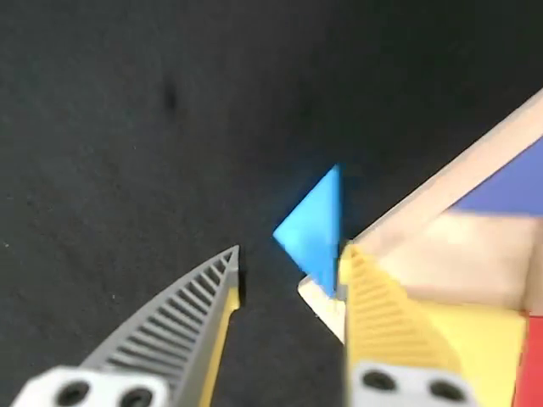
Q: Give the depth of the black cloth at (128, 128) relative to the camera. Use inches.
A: Somewhere near 6.0 in.
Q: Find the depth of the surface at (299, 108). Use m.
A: I'd estimate 0.143 m.
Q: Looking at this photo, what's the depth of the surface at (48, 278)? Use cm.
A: Roughly 16.9 cm.
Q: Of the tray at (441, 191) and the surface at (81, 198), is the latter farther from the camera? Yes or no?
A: Yes.
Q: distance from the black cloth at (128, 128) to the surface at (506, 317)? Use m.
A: Just about 0.159 m.
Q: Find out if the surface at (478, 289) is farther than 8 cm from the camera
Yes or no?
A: Yes.
